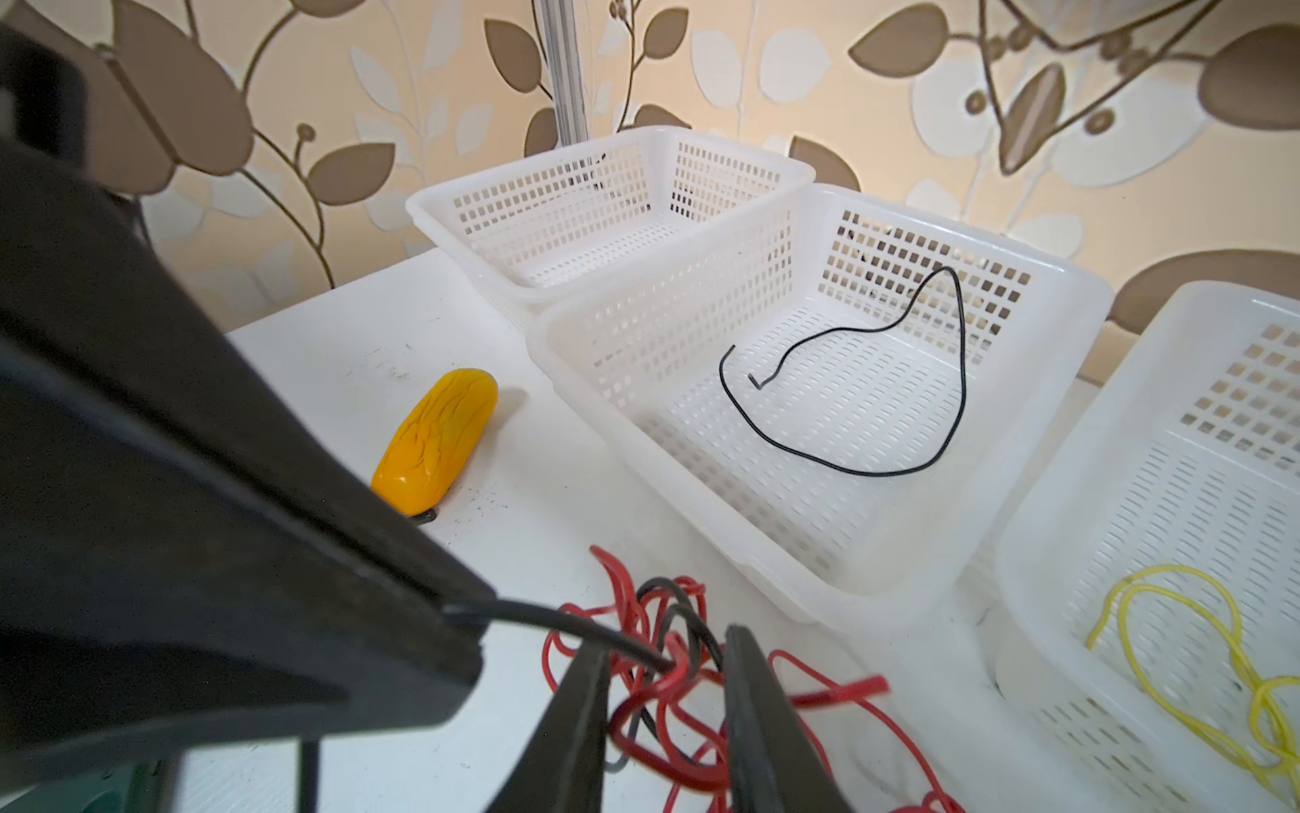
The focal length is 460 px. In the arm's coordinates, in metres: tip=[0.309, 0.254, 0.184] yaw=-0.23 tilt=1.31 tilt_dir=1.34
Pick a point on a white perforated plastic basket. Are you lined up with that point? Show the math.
White perforated plastic basket: pixel (850, 549)
Spot straight below the gripper: (661, 654)
Offset right in the picture ≈ 0.123 m
Offset up in the picture ≈ 0.118 m
Picture right, in the arm's axes = (cos(yaw), sin(yaw)) = (cos(-0.23), sin(-0.23)) = (0.974, -0.228)
Picture up, in the arm's axes = (-sin(yaw), cos(yaw)) = (0.228, 0.974)
Move = offset right × picture right + offset up × picture up = 0.123 × (0.974, -0.228) + 0.118 × (0.228, 0.974) = (0.147, 0.087) m
New position = tip + move = (0.309, 0.254) + (0.147, 0.087) = (0.456, 0.341) m
Distance to move = √(0.147² + 0.087²) = 0.171 m
Lined up (within 0.02 m)? 0.171 ≥ 0.02, so no
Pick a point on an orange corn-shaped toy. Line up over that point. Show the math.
Orange corn-shaped toy: pixel (430, 447)
Spot straight below the gripper: (661, 654)
Offset right in the picture ≈ -0.157 m
Offset up in the picture ≈ 0.177 m
Picture right, in the arm's axes = (cos(yaw), sin(yaw)) = (cos(-0.23), sin(-0.23)) = (0.974, -0.228)
Picture up, in the arm's axes = (-sin(yaw), cos(yaw)) = (0.228, 0.974)
Move = offset right × picture right + offset up × picture up = -0.157 × (0.974, -0.228) + 0.177 × (0.228, 0.974) = (-0.113, 0.208) m
New position = tip + move = (0.309, 0.254) + (-0.113, 0.208) = (0.196, 0.462) m
Distance to move = √((-0.113)² + 0.208²) = 0.237 m
Already lined up (within 0.02 m)? 0.237 ≥ 0.02, so no
